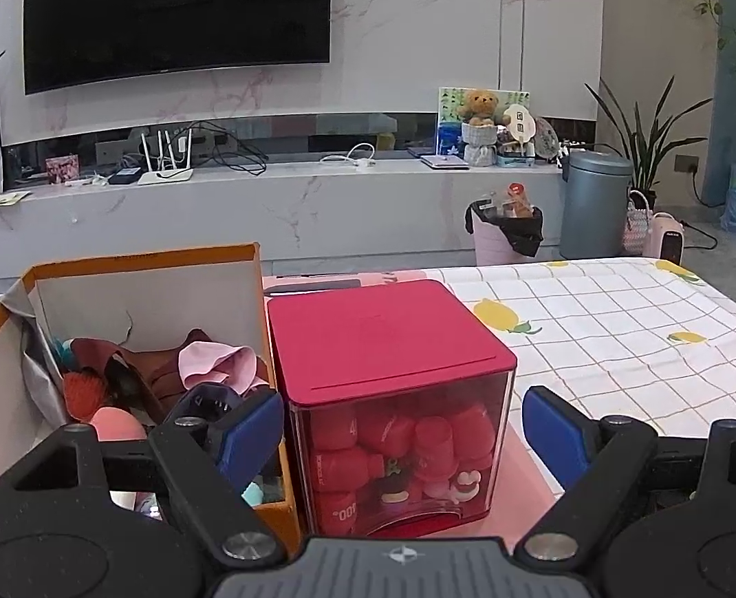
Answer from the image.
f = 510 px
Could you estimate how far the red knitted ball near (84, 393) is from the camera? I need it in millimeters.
311 millimeters.
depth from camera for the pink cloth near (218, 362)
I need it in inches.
15.0 inches.
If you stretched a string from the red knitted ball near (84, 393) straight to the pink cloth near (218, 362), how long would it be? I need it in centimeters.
10.8 centimeters.
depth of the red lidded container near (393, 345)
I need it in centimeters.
27.2 centimeters.
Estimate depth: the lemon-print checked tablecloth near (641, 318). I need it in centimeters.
53.1 centimeters.
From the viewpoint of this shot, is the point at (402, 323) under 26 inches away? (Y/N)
Y.
